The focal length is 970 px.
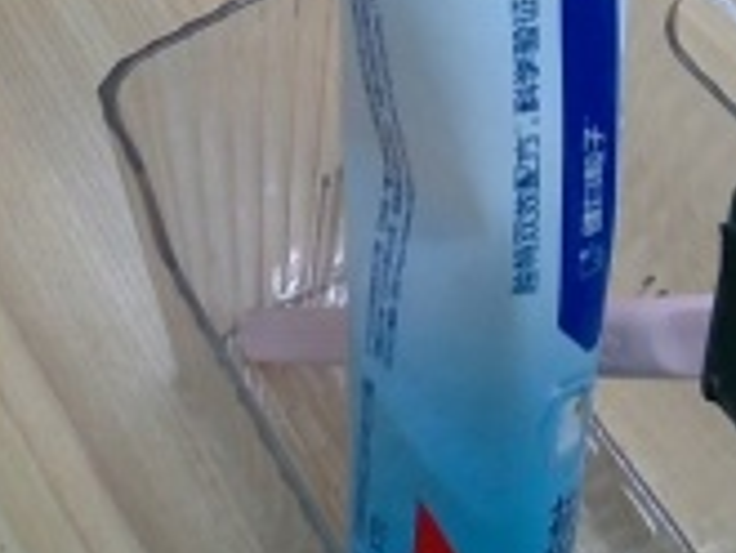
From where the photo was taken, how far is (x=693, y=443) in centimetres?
23.3

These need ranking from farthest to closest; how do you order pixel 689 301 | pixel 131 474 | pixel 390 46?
1. pixel 131 474
2. pixel 689 301
3. pixel 390 46

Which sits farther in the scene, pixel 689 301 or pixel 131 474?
pixel 131 474

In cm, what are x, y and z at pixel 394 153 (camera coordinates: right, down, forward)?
(0.3, -1.7, 13.4)

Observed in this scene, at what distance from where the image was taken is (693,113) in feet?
0.560

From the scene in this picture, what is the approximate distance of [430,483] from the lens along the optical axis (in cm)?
15.2

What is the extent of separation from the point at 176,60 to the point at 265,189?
54 millimetres

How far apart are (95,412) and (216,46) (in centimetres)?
11.0

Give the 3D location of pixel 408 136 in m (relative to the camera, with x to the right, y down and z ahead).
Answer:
(0.005, -0.019, 0.131)

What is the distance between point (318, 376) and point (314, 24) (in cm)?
9.8

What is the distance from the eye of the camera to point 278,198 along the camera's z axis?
194mm

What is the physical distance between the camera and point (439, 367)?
14.3cm

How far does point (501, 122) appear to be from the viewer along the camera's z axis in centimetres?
12.6

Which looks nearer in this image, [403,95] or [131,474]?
[403,95]

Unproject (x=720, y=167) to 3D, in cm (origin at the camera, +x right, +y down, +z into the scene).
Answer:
(6.0, -1.9, 17.3)

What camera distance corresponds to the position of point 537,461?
0.148 meters

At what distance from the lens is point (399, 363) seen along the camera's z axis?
14.7 centimetres

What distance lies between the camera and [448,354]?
0.464 feet

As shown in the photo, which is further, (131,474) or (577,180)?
(131,474)

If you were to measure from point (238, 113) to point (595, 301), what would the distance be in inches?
2.50

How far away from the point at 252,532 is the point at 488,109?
0.123 m

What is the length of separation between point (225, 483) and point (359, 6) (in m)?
0.123

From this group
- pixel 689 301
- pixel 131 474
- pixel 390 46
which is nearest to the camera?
pixel 390 46
